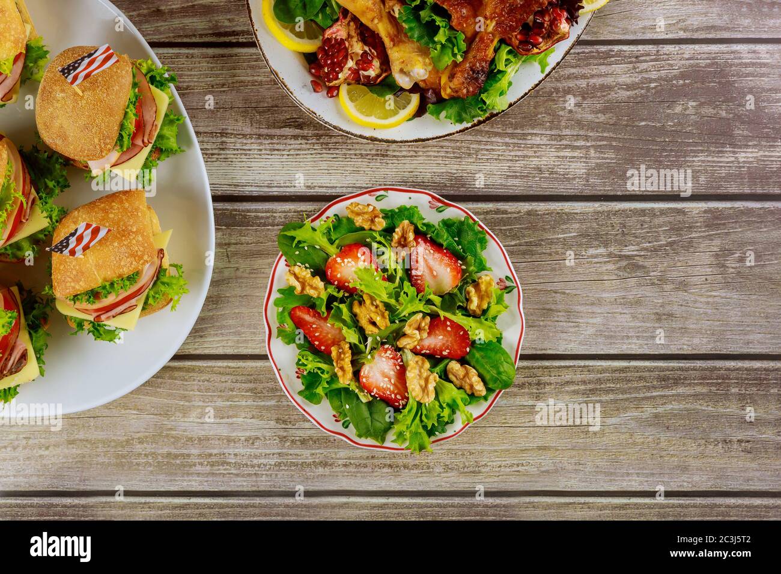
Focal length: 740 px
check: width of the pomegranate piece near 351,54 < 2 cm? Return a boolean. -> false
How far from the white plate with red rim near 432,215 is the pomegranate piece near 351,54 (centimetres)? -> 13.6
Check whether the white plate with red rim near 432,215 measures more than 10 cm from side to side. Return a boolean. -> true
